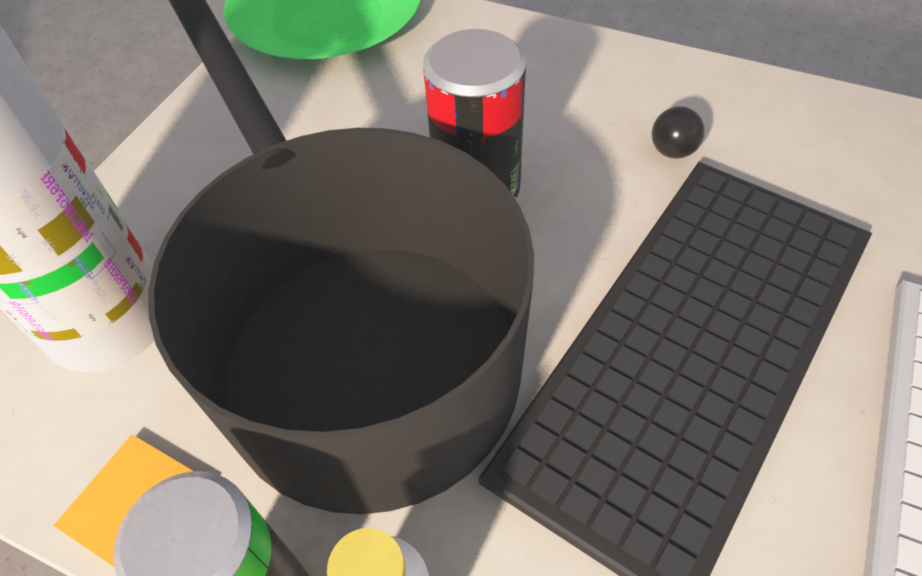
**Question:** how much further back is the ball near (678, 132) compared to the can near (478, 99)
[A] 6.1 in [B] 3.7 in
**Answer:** B

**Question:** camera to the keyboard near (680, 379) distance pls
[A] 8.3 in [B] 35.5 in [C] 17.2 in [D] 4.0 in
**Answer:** C

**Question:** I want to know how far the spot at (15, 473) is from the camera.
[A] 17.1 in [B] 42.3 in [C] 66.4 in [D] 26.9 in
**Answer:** A

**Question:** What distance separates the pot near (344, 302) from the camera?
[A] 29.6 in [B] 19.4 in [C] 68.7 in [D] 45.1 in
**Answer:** B

